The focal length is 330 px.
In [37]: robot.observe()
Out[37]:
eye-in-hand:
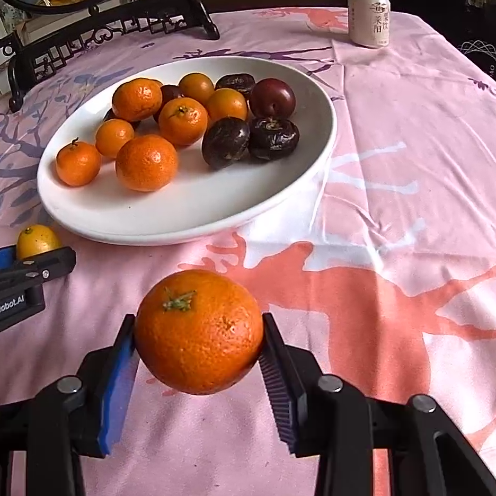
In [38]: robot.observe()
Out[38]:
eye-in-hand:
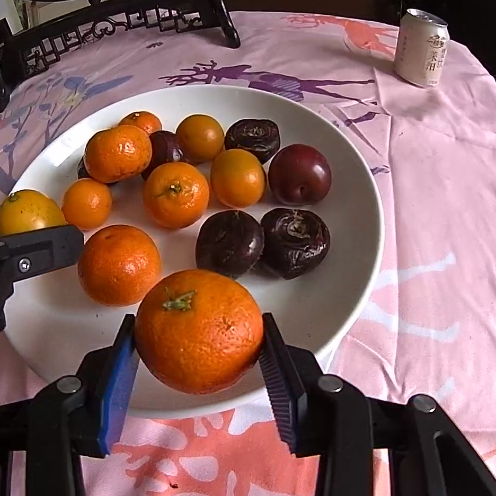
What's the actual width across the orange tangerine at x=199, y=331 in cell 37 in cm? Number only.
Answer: 4.3
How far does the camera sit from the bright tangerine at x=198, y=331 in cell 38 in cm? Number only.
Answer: 9.4
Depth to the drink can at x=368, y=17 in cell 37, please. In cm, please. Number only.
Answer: 33.1
